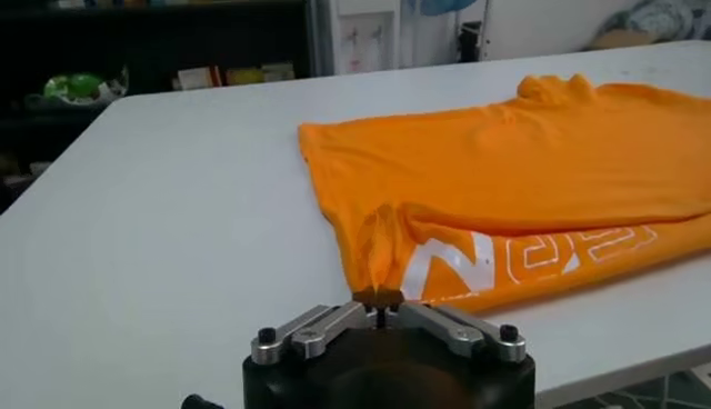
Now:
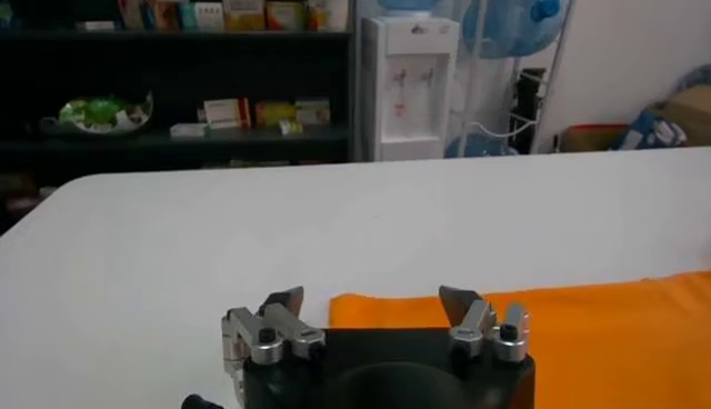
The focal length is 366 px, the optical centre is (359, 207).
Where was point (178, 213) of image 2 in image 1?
[198, 109]
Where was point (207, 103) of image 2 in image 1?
[180, 73]
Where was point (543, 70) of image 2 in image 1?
[480, 23]
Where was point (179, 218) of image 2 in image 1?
[200, 111]
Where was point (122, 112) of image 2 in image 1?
[104, 84]
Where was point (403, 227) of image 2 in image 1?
[343, 104]
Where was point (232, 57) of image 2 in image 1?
[199, 28]
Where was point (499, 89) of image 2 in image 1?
[444, 44]
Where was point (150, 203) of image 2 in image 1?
[177, 107]
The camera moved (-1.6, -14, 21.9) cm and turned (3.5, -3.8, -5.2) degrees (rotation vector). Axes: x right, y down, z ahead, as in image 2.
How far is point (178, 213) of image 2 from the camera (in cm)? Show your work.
Same point in image 1: (198, 109)
Lens distortion: small
With the camera's turn undone = (198, 109) rotated by (-3.5, 3.8, 5.2) degrees = (236, 122)
Disparity in y = 122 − 213 = -91 px
Pixels from centre = 122 − 207 = -85 px
Depth = (focal length × move down − pixels from centre × move ahead) ÷ disparity = (366 × (-14) − (-85) × 21.9) ÷ (-91) = (-5124 − (-1861.5)) ÷ (-91) = -3262.5 ÷ (-91) = 35.9 cm
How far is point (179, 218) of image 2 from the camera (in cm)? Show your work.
Same point in image 1: (200, 111)
Lens distortion: small
With the camera's turn undone = (200, 111) rotated by (-3.5, 3.8, 5.2) degrees = (238, 124)
Disparity in y = 124 − 218 = -94 px
Pixels from centre = 124 − 207 = -83 px
Depth = (focal length × move down − pixels from centre × move ahead) ÷ disparity = (366 × (-14) − (-83) × 21.9) ÷ (-94) = (-5124 − (-1817.7)) ÷ (-94) = -3306.3 ÷ (-94) = 35.2 cm
